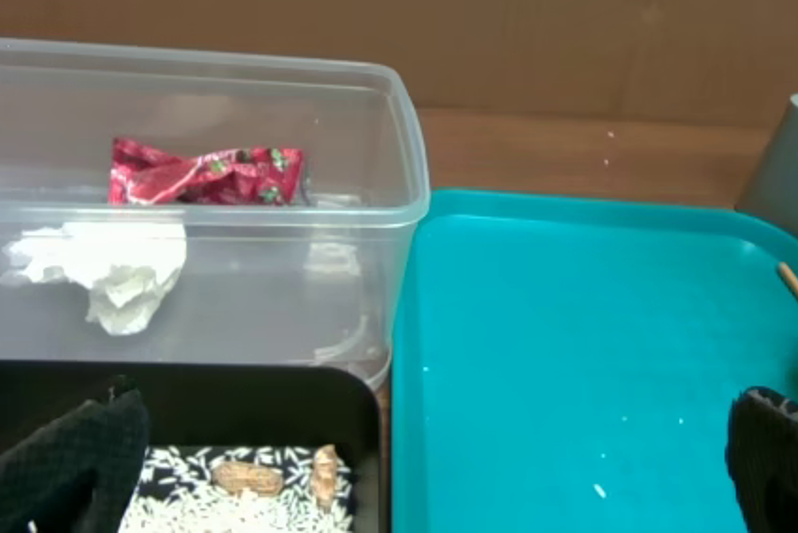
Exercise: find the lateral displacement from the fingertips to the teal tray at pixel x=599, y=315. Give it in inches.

3.9 in right, more or less.

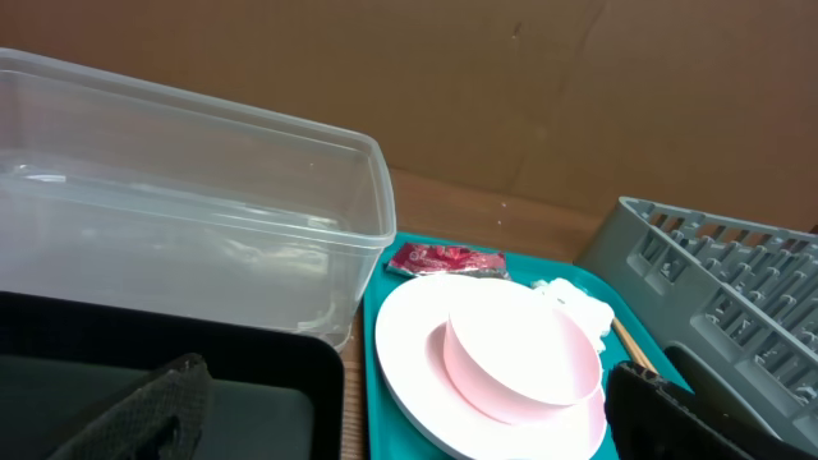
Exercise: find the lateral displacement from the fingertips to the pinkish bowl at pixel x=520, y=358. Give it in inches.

3.7 in right, more or less.

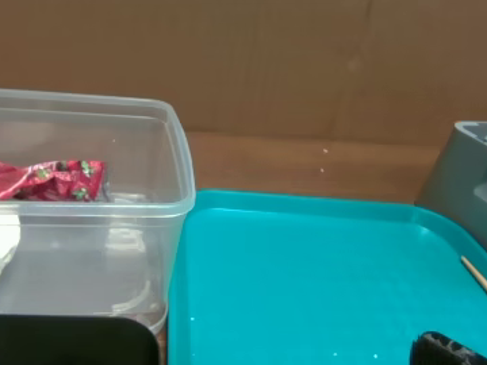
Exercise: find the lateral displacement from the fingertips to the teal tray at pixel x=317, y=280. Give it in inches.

3.9 in right, more or less.

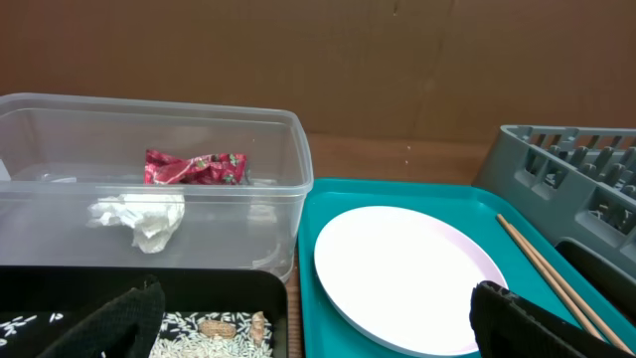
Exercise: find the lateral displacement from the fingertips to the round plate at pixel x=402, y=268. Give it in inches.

3.4 in right, more or less.

